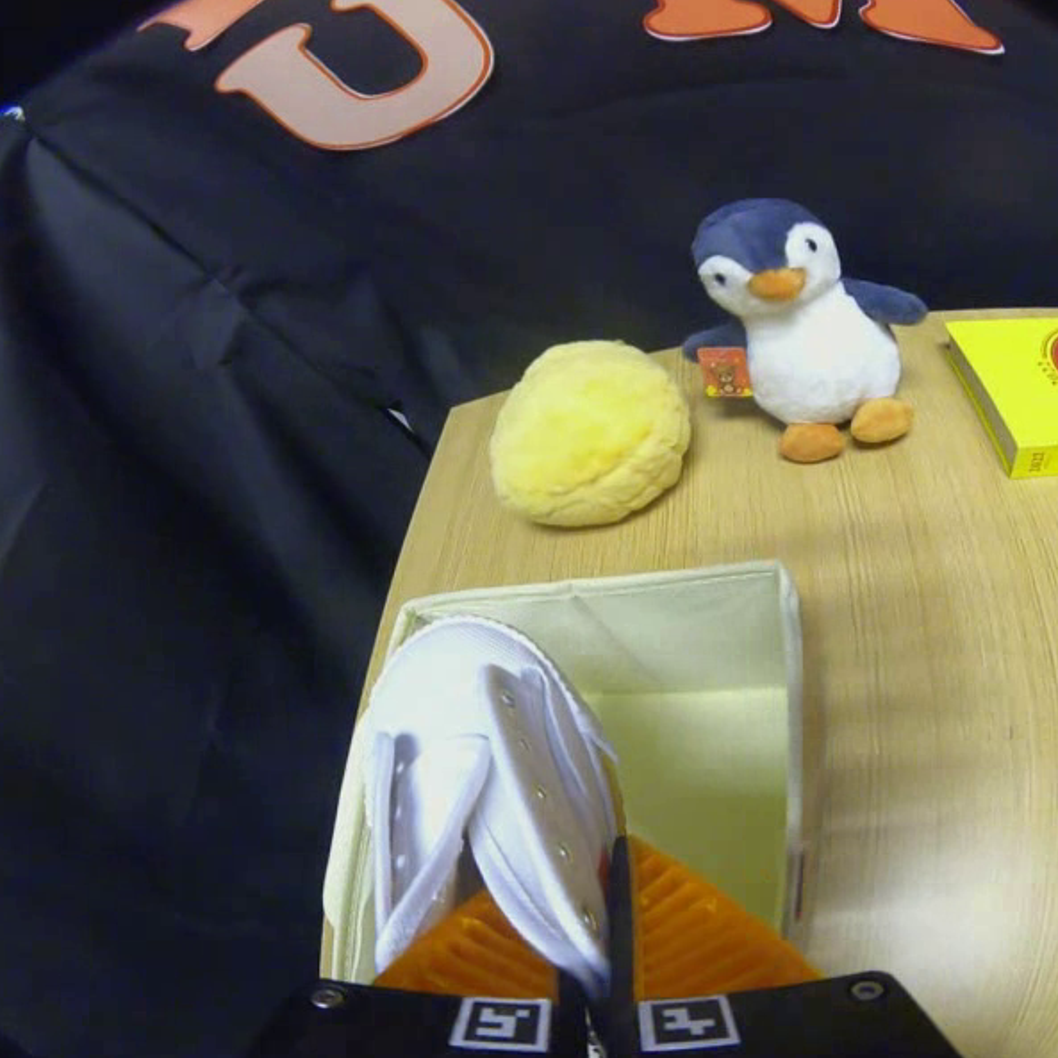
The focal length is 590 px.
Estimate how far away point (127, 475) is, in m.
0.57
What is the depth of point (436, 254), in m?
0.60
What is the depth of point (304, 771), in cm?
80.3
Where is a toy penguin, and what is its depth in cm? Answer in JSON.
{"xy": [809, 322], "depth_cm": 33.2}
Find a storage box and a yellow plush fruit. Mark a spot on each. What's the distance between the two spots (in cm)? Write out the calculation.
Storage box: pixel (673, 643), depth ≈ 28.5 cm
Yellow plush fruit: pixel (595, 429), depth ≈ 38.0 cm
Offset in the image plane ≈ 16.3 cm
Depth offset = 38.0 - 28.5 = 9.5 cm
Straight-line distance = sqrt(offset in the image plane^2 + depth offset^2) = sqrt(16.3^2 + 9.5^2) = 18.9 cm
